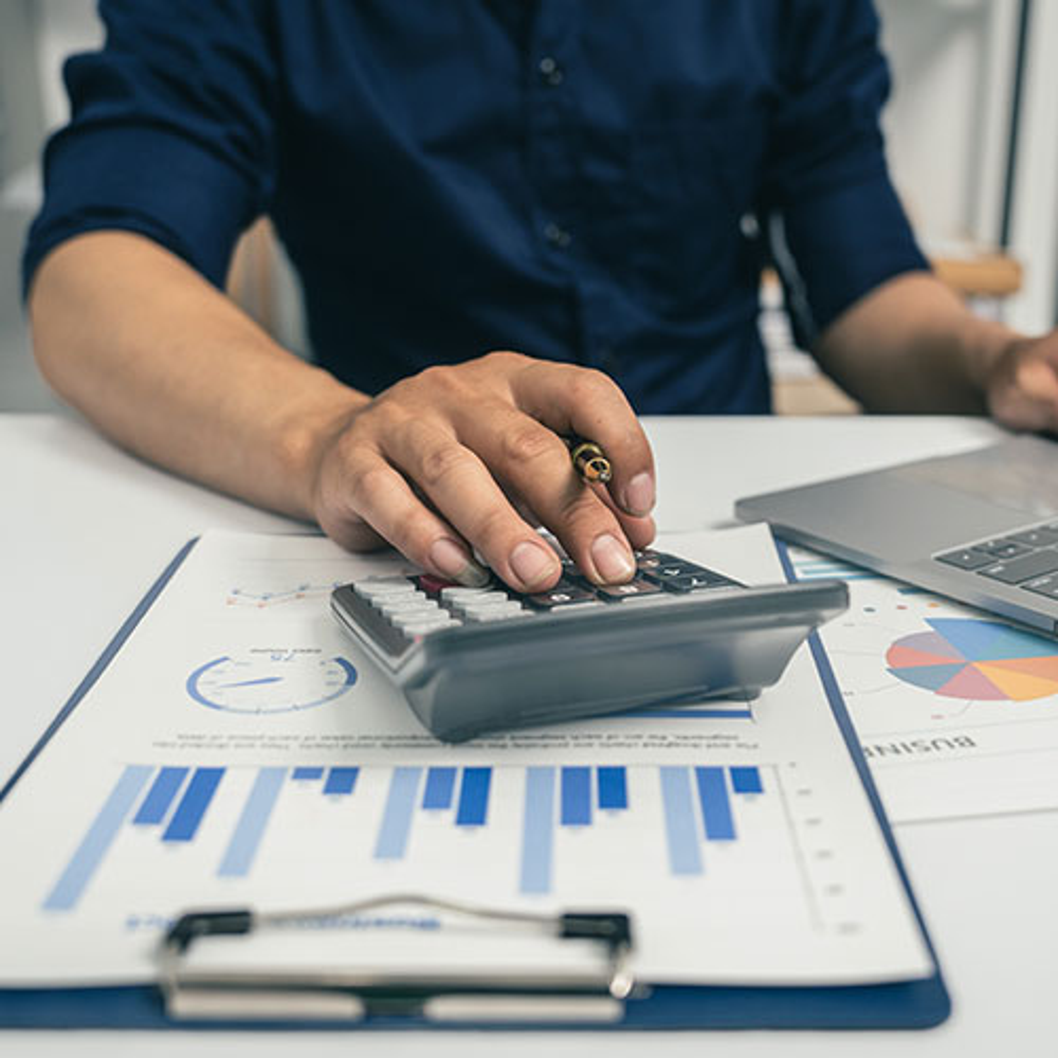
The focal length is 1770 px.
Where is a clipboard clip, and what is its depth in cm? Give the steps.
Position in the image: (396, 982)
Edge pixels: (159, 974), (646, 991)
Span in pixels = sqrt((646 - 159)**2 + (991 - 974)**2) = 487 px
Actual span ~ 11.9 cm
Depth = focal length * actual span / span in pixels = 1770 * 11.9 / 487 = 43.3 cm
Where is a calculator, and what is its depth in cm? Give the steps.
Position in the image: (580, 640)
Edge pixels: (369, 652), (847, 606)
Span in pixels = sqrt((847 - 369)**2 + (652 - 606)**2) = 480 px
Actual span ~ 14.1 cm
Depth = focal length * actual span / span in pixels = 1770 * 14.1 / 480 = 52.0 cm
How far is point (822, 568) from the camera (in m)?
0.675
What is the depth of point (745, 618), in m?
0.516
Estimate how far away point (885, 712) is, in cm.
55.5
